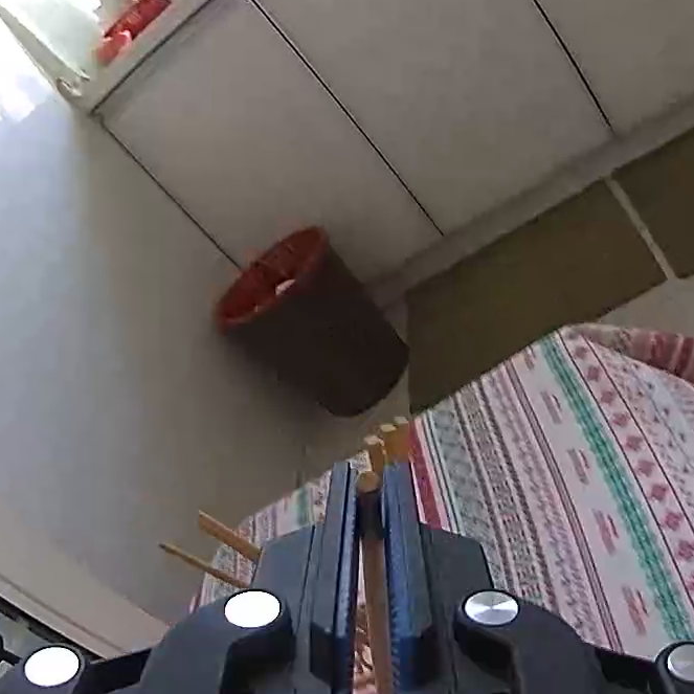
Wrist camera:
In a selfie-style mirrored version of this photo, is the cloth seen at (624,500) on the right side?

no

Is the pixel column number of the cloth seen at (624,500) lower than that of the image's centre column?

no

